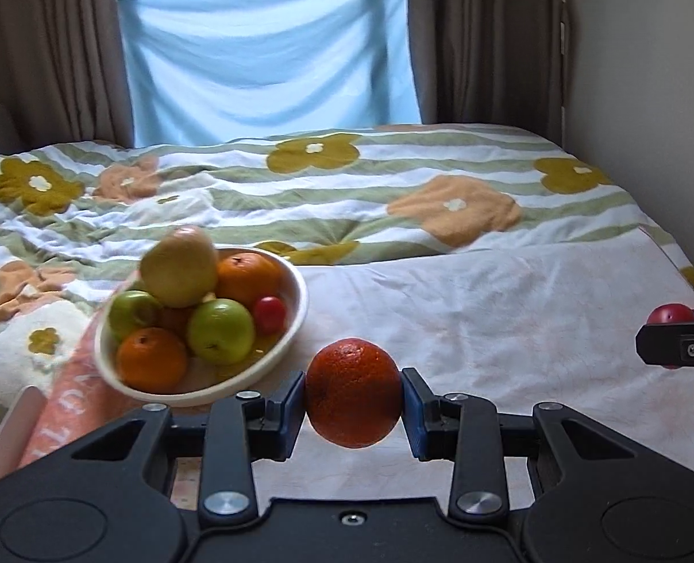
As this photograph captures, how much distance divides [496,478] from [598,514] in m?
0.021

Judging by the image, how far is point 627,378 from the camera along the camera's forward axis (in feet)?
0.973

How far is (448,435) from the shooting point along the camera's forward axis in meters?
0.101

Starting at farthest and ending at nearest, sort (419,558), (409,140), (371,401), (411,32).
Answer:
(411,32) > (409,140) > (371,401) > (419,558)

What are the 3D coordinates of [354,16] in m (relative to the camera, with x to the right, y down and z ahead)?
(0.026, -0.981, 1.370)

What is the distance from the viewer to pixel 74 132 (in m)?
1.352

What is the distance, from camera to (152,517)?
5.4cm

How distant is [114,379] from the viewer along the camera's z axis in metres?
0.297

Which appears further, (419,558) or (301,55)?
(301,55)

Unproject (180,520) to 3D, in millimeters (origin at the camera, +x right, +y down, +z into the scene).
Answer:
(-25, 36, 54)

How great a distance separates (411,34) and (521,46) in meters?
0.404

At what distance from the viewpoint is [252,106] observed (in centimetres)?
153.6

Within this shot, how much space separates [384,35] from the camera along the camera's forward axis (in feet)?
4.664

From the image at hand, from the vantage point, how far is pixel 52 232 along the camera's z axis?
950 millimetres

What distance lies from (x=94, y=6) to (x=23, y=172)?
67.3cm

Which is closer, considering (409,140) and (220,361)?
(220,361)

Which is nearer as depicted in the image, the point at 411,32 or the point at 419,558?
the point at 419,558

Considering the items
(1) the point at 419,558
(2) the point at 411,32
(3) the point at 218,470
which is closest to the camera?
(1) the point at 419,558

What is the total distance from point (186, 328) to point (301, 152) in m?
0.922

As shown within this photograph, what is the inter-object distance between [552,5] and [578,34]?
0.140 m

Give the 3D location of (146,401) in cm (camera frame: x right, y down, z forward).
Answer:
(-14.7, 8.8, 28.2)

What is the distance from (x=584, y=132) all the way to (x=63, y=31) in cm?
188.9

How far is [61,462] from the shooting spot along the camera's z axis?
63mm
